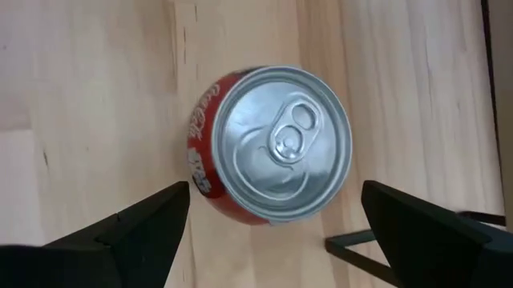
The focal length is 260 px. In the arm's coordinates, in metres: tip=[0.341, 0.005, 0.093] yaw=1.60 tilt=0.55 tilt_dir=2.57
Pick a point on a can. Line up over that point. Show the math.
Can: pixel (269, 144)
Spot straight below the gripper: (280, 189)
Error right in the image ~ -0.011 m
Error up in the image ~ 0.017 m
Image right, in the arm's axes = (cos(yaw), sin(yaw)) = (cos(1.60), sin(1.60)) = (-0.029, 1.000)
Image up, in the arm's axes = (-sin(yaw), cos(yaw)) = (-1.000, -0.029)
Move = error right * image right + error up * image up = -0.011 * (-0.029, 1.000) + 0.017 * (-1.000, -0.029) = (-0.017, -0.011) m
Target = tip + move = (0.341, 0.005) + (-0.017, -0.011) = (0.324, -0.006) m
Distance to move = sqrt((-0.017)**2 + (-0.011)**2) = 0.02025 m
Lined up before moving (within 0.02 m)? 0.02025 >= 0.02, so no
